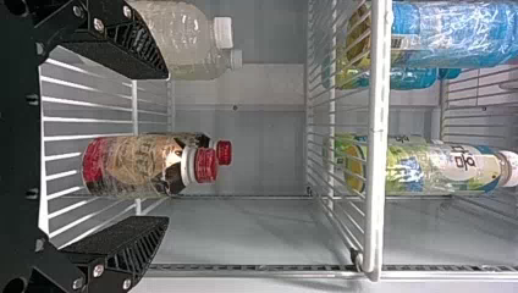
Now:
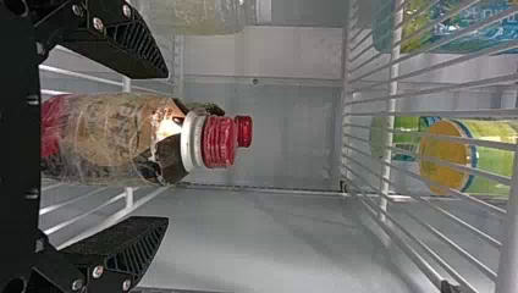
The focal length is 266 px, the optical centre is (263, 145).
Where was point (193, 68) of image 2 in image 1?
[184, 100]
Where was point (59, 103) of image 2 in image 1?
[100, 144]
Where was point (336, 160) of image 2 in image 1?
[304, 170]
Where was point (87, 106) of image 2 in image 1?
[119, 147]
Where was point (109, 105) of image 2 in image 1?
[133, 145]
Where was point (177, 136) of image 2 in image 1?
[178, 163]
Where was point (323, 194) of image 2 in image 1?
[293, 199]
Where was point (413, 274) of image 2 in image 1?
[342, 249]
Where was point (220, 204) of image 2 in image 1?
[209, 210]
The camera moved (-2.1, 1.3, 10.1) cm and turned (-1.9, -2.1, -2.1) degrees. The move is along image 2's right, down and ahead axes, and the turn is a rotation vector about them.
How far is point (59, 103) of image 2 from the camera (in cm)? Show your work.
In image 1: (100, 144)
Lens distortion: small
With the camera's turn undone = (100, 144) rotated by (1.9, 2.1, 2.1) degrees = (113, 130)
Disparity in x = 113 − 59 = 54 px
Pixels from centre = 113 − 263 = -150 px
Depth = (focal length × move right − pixels from centre × move ahead) ÷ disparity = (266 × (-2.1) − (-150) × 10.1) ÷ 54 = (-558.6 − (-1515)) ÷ 54 = 956.4 ÷ 54 = 17.7 cm
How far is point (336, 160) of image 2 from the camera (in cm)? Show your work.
In image 1: (304, 170)
Lens distortion: small
With the camera's turn undone = (304, 170) rotated by (1.9, 2.1, 2.1) degrees = (313, 163)
Disparity in x = 313 − 336 = -23 px
Pixels from centre = 313 − 263 = 50 px
Depth = (focal length × move right − pixels from centre × move ahead) ÷ disparity = (266 × (-2.1) − 50 × 10.1) ÷ (-23) = (-558.6 − 505) ÷ (-23) = -1063.6 ÷ (-23) = 46.2 cm
